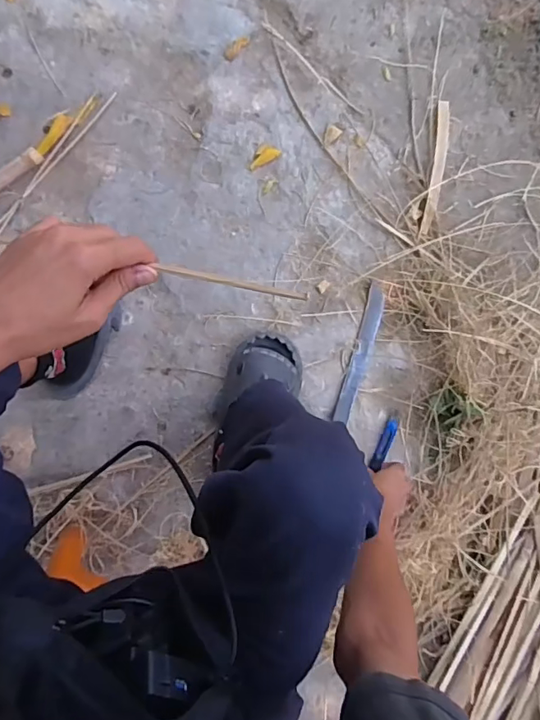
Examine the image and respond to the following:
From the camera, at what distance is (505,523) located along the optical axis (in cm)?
94.6

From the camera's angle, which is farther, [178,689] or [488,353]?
[488,353]

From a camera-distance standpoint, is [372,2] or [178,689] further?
[372,2]

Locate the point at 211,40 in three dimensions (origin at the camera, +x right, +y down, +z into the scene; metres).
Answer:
(-0.114, -0.619, 0.960)

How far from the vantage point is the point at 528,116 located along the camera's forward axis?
1.00 m

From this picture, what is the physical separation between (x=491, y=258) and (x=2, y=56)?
39.51 inches

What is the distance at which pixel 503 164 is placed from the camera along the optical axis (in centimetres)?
101.0

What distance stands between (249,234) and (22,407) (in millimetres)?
521

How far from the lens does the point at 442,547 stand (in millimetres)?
927

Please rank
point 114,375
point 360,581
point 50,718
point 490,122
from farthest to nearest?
point 490,122 → point 114,375 → point 360,581 → point 50,718

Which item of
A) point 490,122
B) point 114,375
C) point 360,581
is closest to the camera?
point 360,581

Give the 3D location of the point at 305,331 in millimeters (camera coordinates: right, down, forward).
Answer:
(68, -54, 941)

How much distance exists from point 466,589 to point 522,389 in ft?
1.30

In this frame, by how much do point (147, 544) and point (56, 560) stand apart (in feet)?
0.54

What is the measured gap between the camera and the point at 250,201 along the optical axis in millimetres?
949

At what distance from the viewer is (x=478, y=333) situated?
967mm

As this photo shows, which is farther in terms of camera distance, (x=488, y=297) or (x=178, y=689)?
(x=488, y=297)

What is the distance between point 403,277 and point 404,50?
0.46 m

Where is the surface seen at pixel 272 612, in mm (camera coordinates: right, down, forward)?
(2, 202, 395)

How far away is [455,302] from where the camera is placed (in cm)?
95.5

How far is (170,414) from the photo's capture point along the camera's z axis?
909mm

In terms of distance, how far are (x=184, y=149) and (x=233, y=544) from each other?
0.78m

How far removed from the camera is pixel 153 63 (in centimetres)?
94.6
